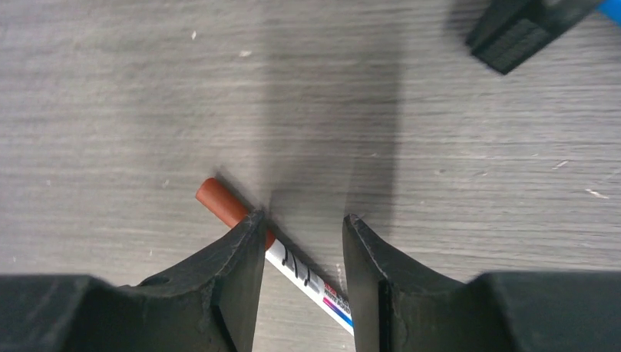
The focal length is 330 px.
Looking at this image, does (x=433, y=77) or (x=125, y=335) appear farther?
(x=433, y=77)

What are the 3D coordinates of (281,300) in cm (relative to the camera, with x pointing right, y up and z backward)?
(-1.6, -6.8, -17.9)

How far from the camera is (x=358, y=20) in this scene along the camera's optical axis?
0.382ft

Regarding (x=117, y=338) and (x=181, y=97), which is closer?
(x=117, y=338)

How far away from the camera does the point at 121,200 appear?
172 millimetres

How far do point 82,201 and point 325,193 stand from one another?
0.135 metres

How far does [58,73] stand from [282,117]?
10.6 cm

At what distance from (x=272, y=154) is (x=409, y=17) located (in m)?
0.074

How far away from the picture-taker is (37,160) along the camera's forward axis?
17.3cm

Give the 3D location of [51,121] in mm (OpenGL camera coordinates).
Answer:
(-127, 26, -161)

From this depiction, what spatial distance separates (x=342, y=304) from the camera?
0.542 feet

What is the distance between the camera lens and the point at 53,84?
15.2cm

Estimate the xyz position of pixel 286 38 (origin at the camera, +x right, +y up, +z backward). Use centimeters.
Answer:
(-0.9, 5.1, -12.4)

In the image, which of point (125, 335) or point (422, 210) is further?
point (422, 210)

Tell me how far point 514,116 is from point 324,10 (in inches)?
3.06

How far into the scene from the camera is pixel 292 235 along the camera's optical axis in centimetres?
16.0

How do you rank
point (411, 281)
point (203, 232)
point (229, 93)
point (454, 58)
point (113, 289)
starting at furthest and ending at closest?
point (203, 232)
point (229, 93)
point (454, 58)
point (411, 281)
point (113, 289)

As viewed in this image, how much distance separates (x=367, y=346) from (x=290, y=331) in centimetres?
11.5

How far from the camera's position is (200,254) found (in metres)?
0.096

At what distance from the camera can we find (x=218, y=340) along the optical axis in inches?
2.74

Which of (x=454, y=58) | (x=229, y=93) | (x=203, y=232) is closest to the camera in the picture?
(x=454, y=58)

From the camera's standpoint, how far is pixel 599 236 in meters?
0.130
